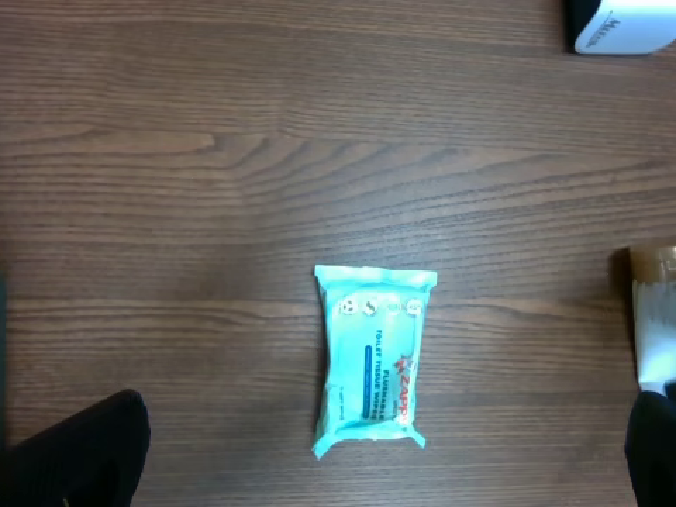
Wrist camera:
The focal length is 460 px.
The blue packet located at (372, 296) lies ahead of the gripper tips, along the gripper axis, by 0.204m.
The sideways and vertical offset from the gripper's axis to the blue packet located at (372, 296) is 0.005m left and 0.094m down.
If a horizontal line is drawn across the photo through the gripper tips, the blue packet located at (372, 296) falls above it.
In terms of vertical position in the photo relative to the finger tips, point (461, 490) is further down.
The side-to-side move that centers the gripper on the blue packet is 0.005m left.
